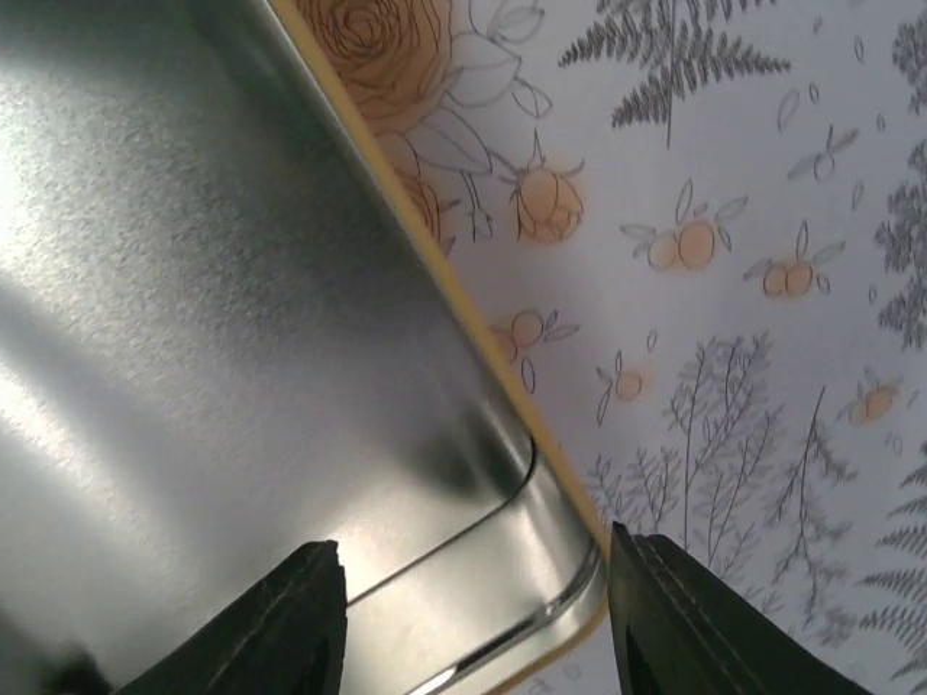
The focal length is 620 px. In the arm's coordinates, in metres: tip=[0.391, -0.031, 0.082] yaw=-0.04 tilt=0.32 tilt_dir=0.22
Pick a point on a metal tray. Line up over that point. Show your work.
Metal tray: at (187, 387)
Spot straight below the gripper: (410, 394)
Error right in the picture ≈ -0.051 m
Error up in the picture ≈ 0.008 m
Picture right, in the arm's axes = (cos(yaw), sin(yaw)) = (cos(-0.04), sin(-0.04)) = (0.999, -0.040)
Picture up, in the arm's axes = (-sin(yaw), cos(yaw)) = (0.040, 0.999)
Move = error right * picture right + error up * picture up = -0.051 * (0.999, -0.040) + 0.008 * (0.040, 0.999) = (-0.051, 0.010) m
Goal = tip + move = (0.391, -0.031) + (-0.051, 0.010) = (0.340, -0.021) m
Distance to move = sqrt((-0.051)^2 + 0.010^2) = 0.052 m
Lined up before the move (within 0.02 m)? 0.052 >= 0.02, so no
